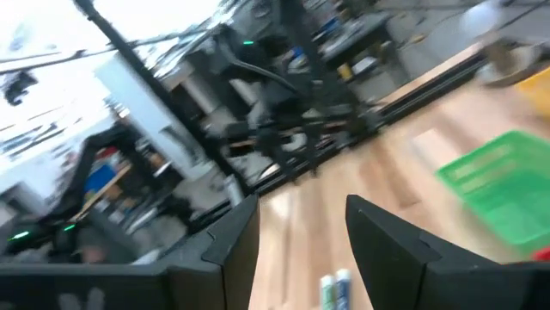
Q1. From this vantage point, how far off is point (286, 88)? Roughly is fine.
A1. 14 inches

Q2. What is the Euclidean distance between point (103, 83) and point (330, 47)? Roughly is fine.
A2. 143 inches

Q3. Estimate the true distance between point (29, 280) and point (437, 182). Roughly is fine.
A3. 20 inches

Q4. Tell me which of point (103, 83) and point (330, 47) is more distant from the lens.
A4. Point (103, 83)

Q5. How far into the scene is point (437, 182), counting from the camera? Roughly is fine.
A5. 18 inches

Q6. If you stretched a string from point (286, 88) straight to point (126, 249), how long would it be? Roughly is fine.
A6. 63 inches

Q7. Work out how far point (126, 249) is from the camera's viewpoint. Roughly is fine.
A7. 62 inches

